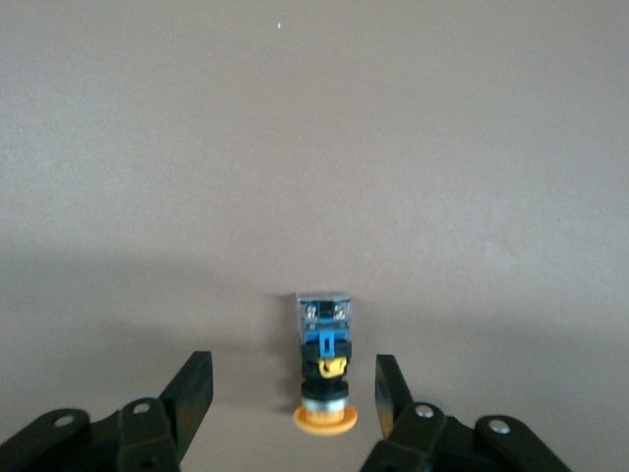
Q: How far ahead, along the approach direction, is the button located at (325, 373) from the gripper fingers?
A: Roughly 4.7 cm ahead of the tips.
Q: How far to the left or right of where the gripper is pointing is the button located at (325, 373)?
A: From here, 1.5 cm right.
